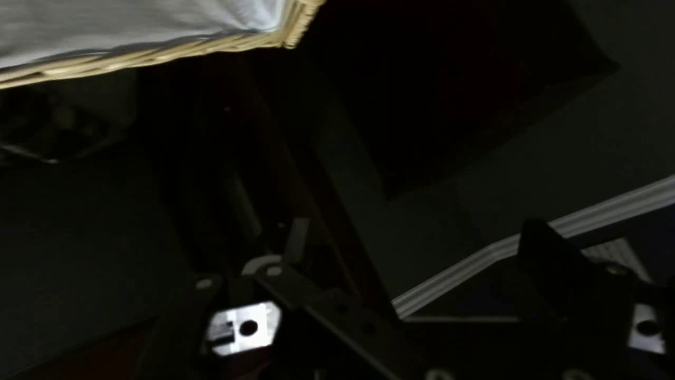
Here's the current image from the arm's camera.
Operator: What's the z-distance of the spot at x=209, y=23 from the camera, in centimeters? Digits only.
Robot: 42.4
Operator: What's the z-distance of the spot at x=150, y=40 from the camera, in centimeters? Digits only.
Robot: 38.6
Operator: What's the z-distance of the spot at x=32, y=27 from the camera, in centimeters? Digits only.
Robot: 33.3
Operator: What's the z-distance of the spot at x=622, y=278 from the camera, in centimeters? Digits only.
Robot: 11.3
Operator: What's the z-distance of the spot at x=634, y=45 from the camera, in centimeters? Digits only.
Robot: 138.7
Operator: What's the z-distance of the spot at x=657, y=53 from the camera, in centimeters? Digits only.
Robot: 133.8
